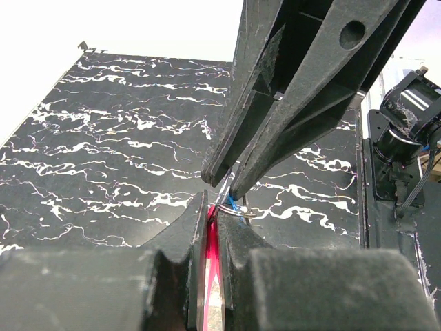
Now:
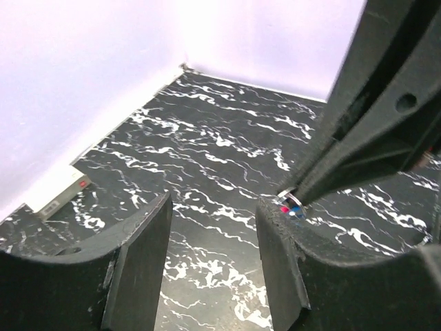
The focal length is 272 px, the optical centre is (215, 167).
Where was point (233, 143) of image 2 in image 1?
[155, 122]
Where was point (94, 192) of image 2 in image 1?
[2, 215]
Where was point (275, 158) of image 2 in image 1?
[203, 131]
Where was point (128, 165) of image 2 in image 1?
[39, 174]
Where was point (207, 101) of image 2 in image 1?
[117, 81]
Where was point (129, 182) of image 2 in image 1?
[44, 193]
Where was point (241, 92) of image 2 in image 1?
[153, 65]
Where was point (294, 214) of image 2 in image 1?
moved
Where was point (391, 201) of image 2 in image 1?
[319, 150]
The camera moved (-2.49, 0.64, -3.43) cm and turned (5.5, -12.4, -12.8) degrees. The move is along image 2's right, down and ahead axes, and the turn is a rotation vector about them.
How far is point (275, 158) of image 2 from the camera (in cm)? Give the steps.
Same point in image 1: (203, 131)
Lens distortion: small
With the camera's turn undone = (203, 131) rotated by (-5.5, 12.4, 12.8) degrees = (267, 162)
Disparity in x = 267 - 275 = -8 px, too small to triangulate
Depth by eye: about 56.9 cm
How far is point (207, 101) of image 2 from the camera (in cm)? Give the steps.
Same point in image 1: (117, 81)
Lens distortion: small
With the camera's turn undone = (117, 81) rotated by (-5.5, 12.4, 12.8) degrees = (198, 100)
Disparity in x = 198 - 207 = -9 px, too small to triangulate
Depth by eye: about 74.4 cm
